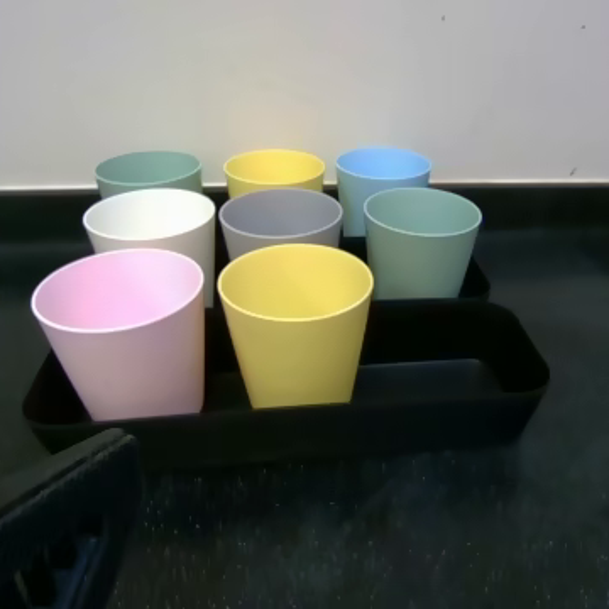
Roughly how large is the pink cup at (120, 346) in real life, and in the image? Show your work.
Physical size ≈ 8.6 cm
Edge pixels: (114, 250), (125, 419)
Size in the image = √((125 − 114)² + (419 − 250)²) = 169 px
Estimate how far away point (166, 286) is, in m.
0.291
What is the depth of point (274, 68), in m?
0.425
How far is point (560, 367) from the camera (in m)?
0.359
